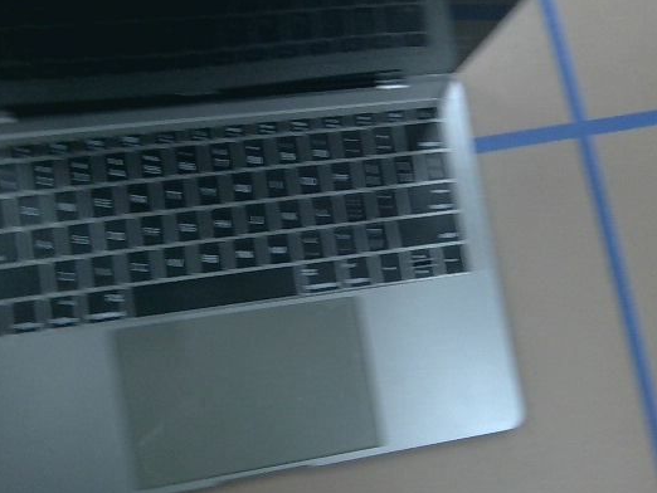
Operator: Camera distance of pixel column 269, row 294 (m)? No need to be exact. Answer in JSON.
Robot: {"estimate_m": 0.33}
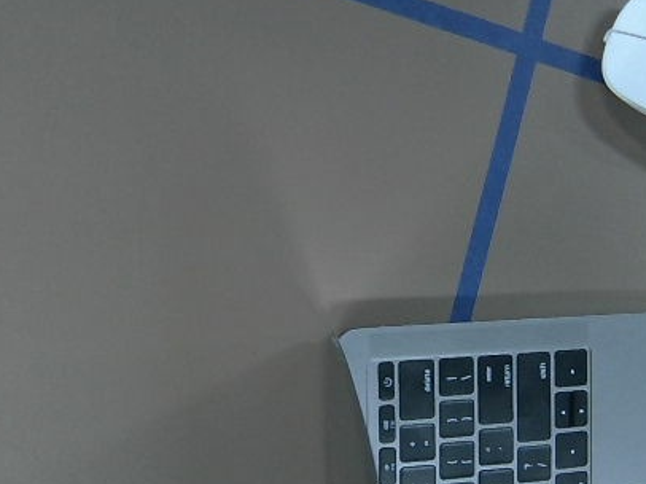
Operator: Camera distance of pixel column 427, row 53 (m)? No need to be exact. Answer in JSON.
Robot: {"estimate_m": 0.33}
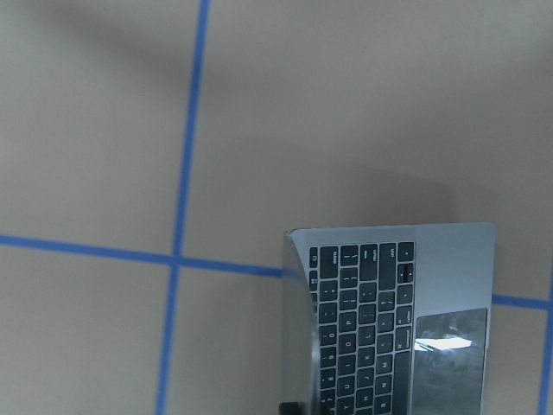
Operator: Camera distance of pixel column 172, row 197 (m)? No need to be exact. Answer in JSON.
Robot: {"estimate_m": 0.41}
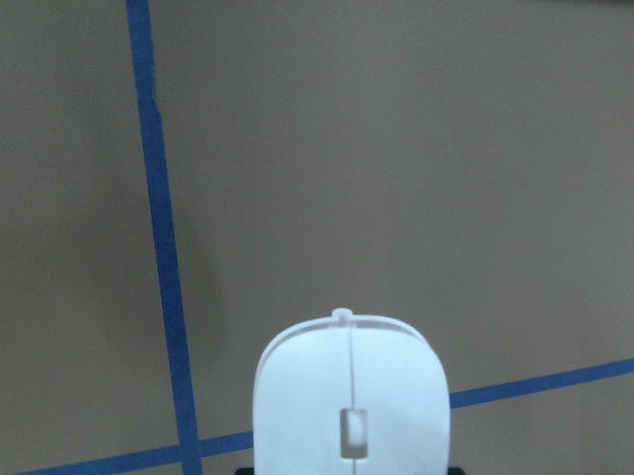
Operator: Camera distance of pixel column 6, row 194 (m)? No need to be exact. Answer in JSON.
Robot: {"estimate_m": 0.21}
